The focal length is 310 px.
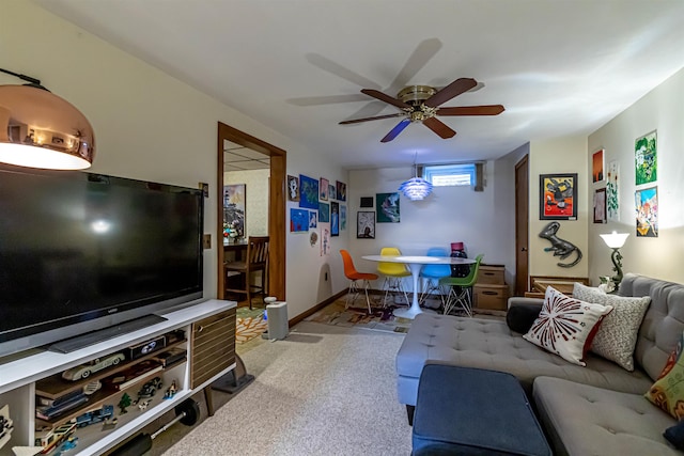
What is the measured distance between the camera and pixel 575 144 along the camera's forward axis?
12.0 feet

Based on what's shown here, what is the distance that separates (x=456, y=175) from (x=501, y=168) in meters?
0.68

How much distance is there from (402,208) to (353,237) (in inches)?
41.8

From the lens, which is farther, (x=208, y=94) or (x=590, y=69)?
(x=208, y=94)

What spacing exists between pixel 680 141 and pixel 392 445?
2.71 meters

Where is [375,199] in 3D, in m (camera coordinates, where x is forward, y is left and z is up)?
(5.71, -0.62, 0.53)

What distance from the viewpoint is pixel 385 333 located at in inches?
138

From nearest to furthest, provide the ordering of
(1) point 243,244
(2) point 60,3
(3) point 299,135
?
(2) point 60,3 → (3) point 299,135 → (1) point 243,244

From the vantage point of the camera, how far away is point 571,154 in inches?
145

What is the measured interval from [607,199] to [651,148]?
82 cm

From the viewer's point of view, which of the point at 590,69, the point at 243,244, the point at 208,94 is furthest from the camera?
the point at 243,244

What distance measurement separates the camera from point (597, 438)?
1.10 metres

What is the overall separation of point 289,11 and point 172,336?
6.09 ft

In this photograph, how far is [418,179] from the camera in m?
4.39

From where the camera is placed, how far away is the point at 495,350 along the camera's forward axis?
1945 mm

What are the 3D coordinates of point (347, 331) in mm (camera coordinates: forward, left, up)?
(3584, -68, -1203)

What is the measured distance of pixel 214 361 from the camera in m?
2.04

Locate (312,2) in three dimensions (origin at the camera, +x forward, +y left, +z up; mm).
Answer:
(1449, 138, 1058)

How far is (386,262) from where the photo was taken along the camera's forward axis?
4398 mm

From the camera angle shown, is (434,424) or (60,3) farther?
(60,3)

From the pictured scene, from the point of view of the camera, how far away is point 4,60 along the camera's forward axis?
1.40 m

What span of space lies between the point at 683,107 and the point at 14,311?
3824 millimetres

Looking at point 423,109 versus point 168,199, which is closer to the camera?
point 168,199
